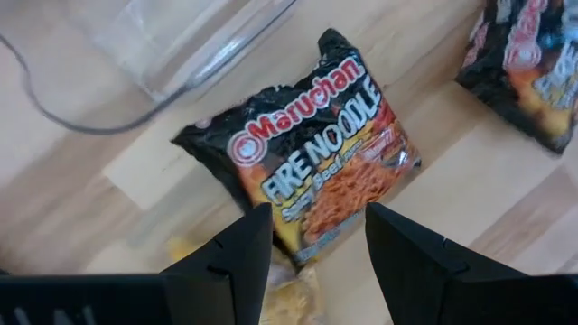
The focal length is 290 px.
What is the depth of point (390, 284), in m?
0.085
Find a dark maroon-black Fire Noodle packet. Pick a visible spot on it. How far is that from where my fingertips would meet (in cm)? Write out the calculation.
Where the fingertips would meet: at (318, 216), depth ≈ 11.0 cm
Dark maroon-black Fire Noodle packet: at (316, 167), depth ≈ 18.6 cm
Forward = object depth - fingertip depth = 18.6 - 11.0 = 7.6 cm
Right of the fingertips ≈ 0.6 cm
Down from the fingertips ≈ -1.8 cm
Distance = sqrt(forward^2 + right^2 + down^2) = sqrt(7.6^2 + 0.6^2 + (-1.8)^2) = 7.8 cm
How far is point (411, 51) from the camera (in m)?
0.235
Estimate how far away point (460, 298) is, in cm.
5.5
